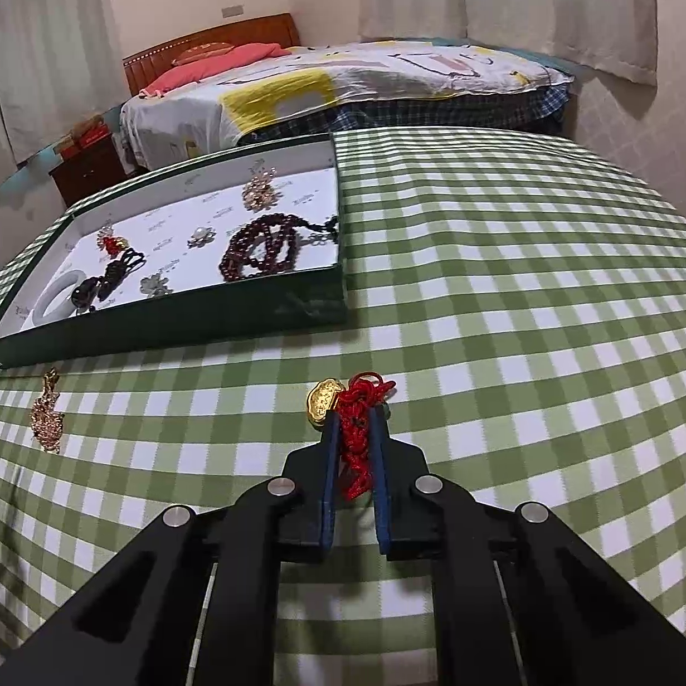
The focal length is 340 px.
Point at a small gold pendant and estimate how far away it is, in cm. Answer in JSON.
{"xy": [321, 400], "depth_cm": 13.6}
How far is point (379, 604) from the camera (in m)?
0.089
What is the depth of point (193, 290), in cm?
14.5
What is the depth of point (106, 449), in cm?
13.4
